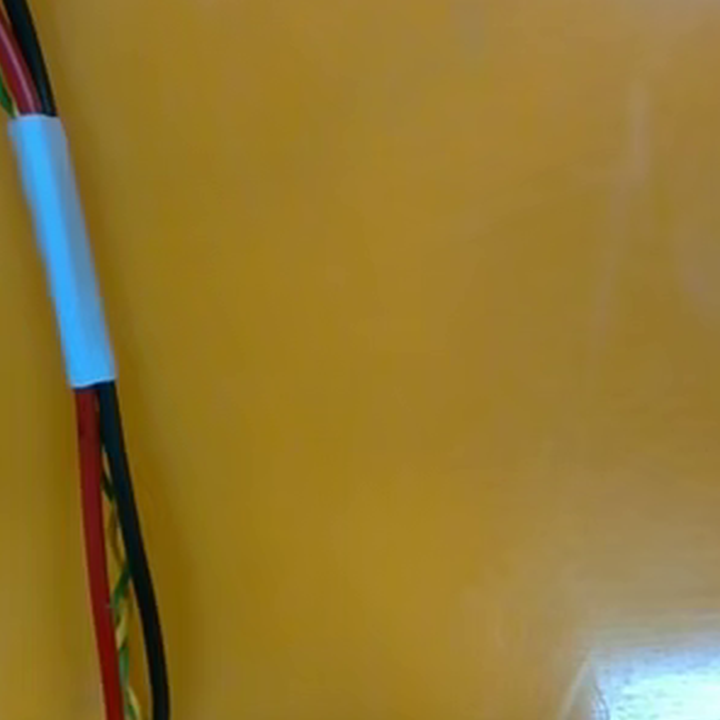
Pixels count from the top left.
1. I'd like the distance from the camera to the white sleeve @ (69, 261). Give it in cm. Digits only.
8.7
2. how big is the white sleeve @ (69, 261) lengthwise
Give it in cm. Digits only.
2.5
